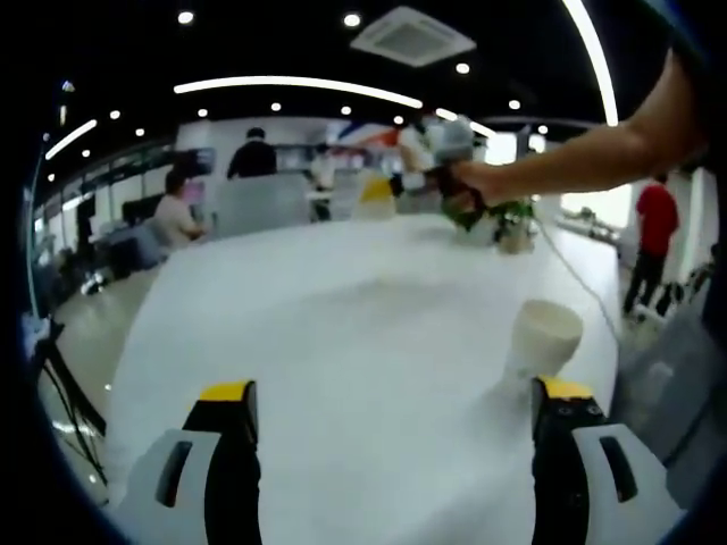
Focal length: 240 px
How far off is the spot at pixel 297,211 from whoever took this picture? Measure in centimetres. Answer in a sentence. Measured from the camera, the spot at pixel 297,211 is 107.5 centimetres away.
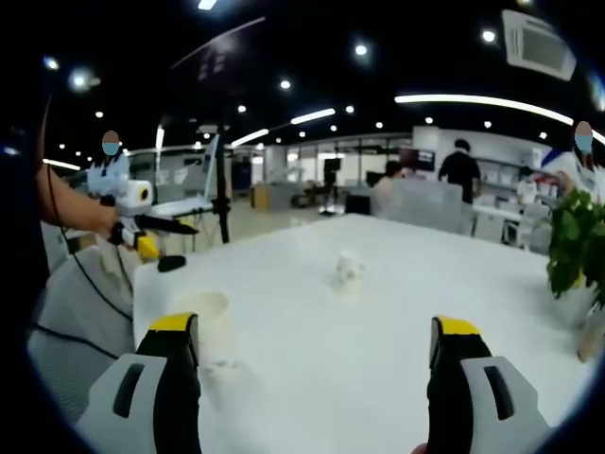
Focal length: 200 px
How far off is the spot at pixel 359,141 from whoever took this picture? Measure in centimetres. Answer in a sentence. Measured from the camera, the spot at pixel 359,141 is 552.8 centimetres away.
